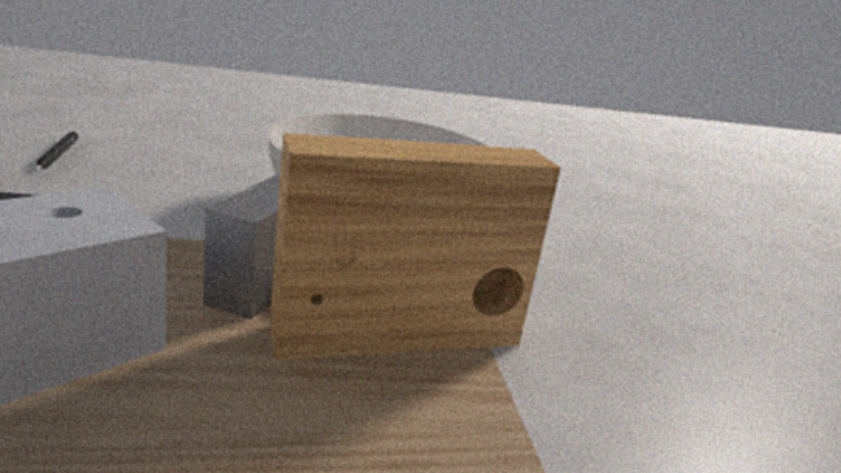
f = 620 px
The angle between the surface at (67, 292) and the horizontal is 90 degrees.
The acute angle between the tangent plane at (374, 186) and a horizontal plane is 90 degrees.
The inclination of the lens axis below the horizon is 23 degrees.
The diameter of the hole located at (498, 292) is 0.033 meters.
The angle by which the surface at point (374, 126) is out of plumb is 9 degrees.
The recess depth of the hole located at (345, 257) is 0.003 meters.
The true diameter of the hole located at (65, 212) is 0.015 meters.
